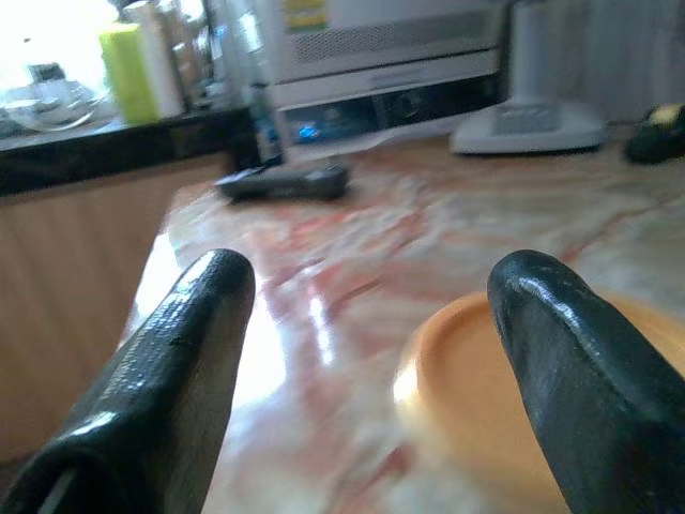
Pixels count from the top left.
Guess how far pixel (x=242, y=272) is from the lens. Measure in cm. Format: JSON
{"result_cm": 9.6}
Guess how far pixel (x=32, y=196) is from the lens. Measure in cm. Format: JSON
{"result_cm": 85.8}
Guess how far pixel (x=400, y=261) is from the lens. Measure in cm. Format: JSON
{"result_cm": 38.1}
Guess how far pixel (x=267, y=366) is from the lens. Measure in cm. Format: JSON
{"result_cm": 28.1}
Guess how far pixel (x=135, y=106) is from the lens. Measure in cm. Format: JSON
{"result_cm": 93.1}
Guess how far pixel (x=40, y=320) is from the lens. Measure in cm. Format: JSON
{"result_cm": 93.3}
